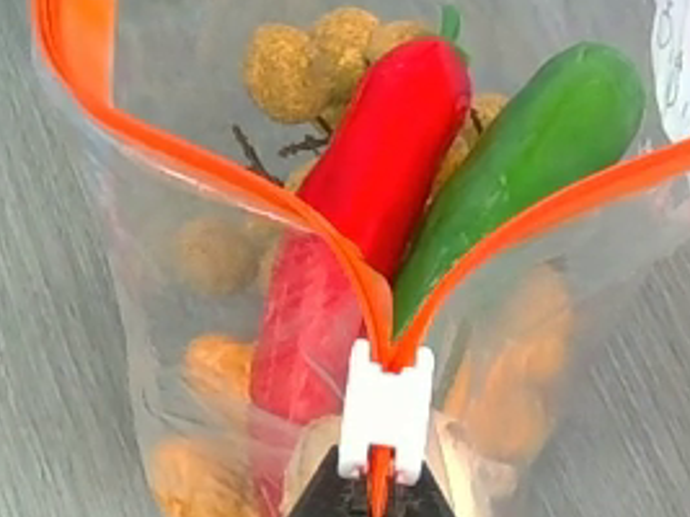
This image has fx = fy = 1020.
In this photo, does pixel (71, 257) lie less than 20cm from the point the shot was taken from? No.
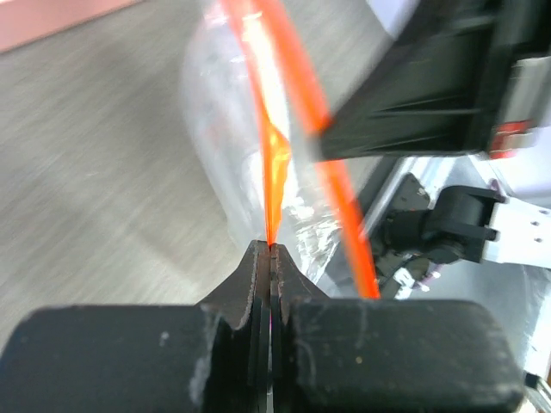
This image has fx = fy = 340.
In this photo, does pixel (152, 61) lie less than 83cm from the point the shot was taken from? Yes.
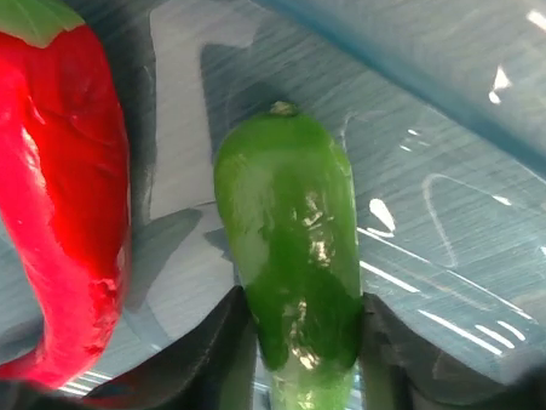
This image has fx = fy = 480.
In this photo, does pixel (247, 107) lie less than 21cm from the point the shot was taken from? Yes.
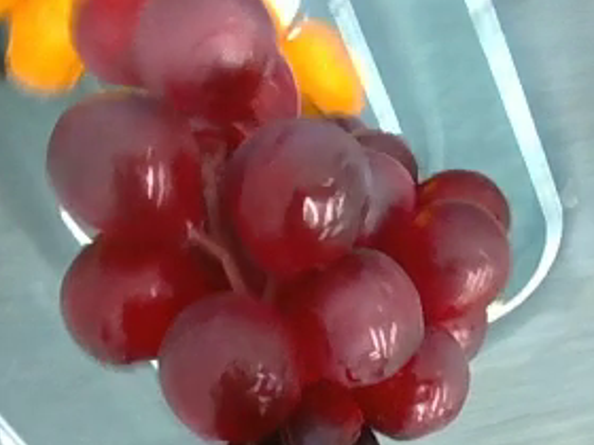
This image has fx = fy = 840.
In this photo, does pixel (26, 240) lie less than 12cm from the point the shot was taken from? No.
